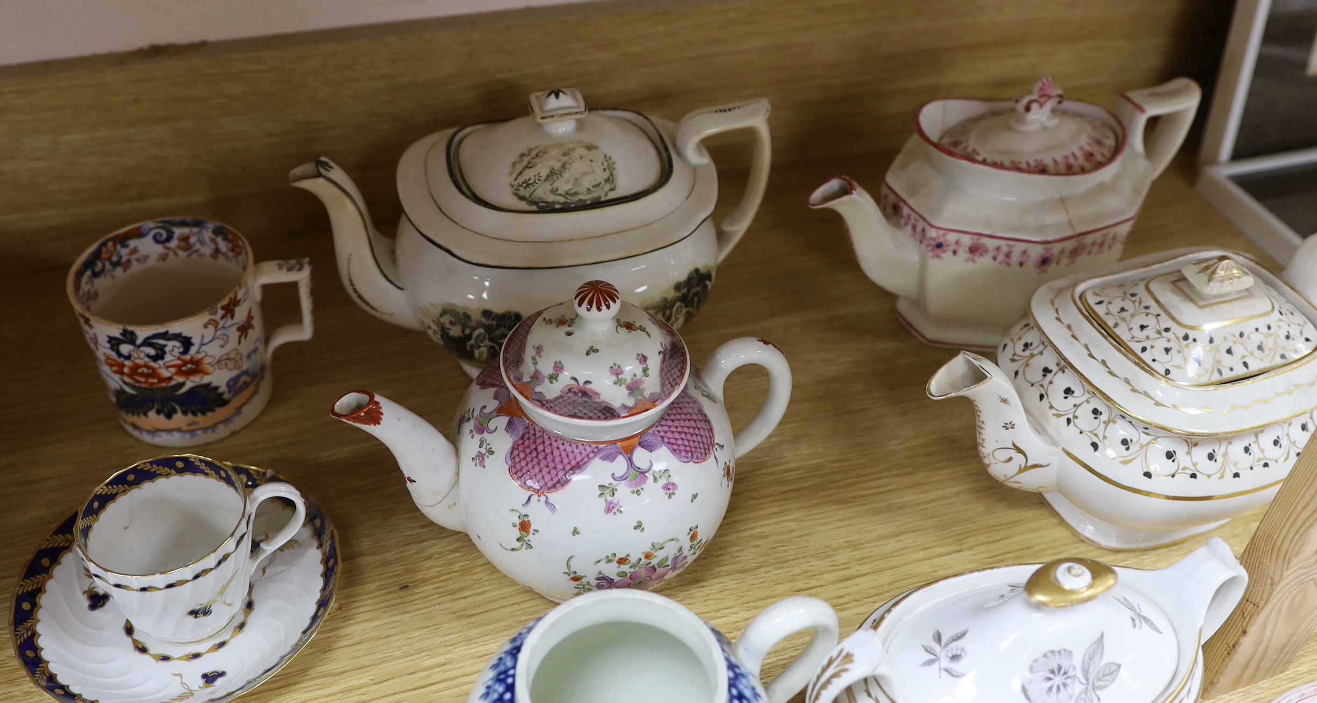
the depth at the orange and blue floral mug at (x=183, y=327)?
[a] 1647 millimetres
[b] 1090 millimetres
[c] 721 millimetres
[c] 721 millimetres
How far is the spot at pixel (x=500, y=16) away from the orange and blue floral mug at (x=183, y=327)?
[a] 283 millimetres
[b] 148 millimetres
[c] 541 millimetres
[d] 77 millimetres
[a] 283 millimetres
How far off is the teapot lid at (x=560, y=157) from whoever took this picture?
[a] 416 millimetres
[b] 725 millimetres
[b] 725 millimetres
